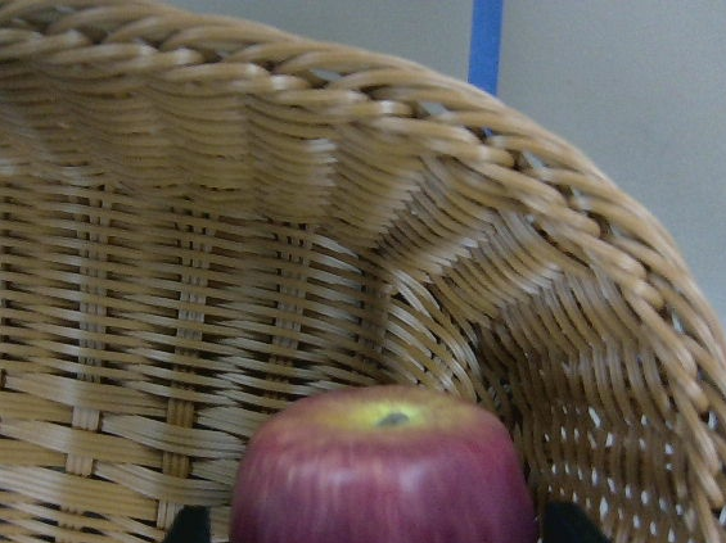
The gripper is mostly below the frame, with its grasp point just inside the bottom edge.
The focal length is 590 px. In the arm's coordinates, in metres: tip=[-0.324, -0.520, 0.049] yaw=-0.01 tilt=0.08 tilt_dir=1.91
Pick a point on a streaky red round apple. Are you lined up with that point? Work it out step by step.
Streaky red round apple: pixel (383, 503)
Spot straight below the gripper: (375, 527)
Error right in the image ≈ 0.001 m
Error up in the image ≈ 0.018 m
Image right, in the arm's axes = (cos(yaw), sin(yaw)) = (cos(-0.01), sin(-0.01)) = (1.000, -0.010)
Image up, in the arm's axes = (-sin(yaw), cos(yaw)) = (0.010, 1.000)
Move = error right · image right + error up · image up = 0.001 · (1.000, -0.010) + 0.018 · (0.010, 1.000) = (0.001, 0.018) m
New position = tip + move = (-0.324, -0.520) + (0.001, 0.018) = (-0.323, -0.502) m
Distance to move = √(0.001² + 0.018²) = 0.018 m
Lined up (within 0.02 m)? 0.018 < 0.02, so yes
